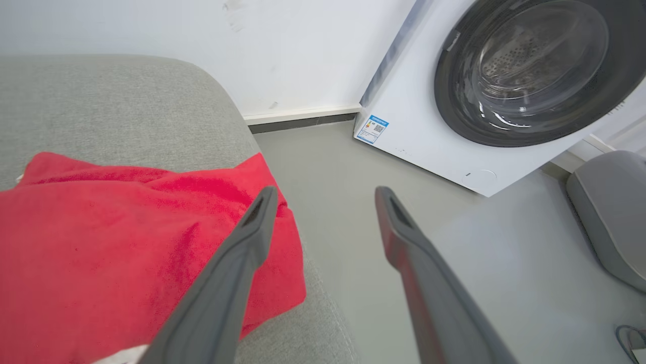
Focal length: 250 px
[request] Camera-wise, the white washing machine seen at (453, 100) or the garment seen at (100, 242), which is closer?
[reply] The garment, I think.
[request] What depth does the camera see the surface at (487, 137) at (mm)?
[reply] It's roughly 822 millimetres from the lens.
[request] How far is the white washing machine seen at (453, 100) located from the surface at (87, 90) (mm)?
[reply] That's roughly 834 millimetres.
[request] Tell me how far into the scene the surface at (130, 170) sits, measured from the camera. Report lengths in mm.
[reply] 188 millimetres.
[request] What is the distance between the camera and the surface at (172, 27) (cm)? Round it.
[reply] Approximately 45 centimetres.
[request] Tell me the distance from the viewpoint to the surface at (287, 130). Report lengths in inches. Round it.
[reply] 34 inches, roughly.
